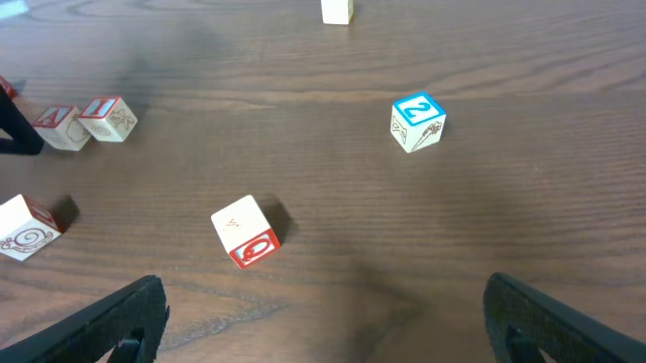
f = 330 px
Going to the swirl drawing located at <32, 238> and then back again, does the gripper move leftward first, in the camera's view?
yes
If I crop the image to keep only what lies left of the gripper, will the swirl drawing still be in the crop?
yes
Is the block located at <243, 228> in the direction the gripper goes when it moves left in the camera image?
yes
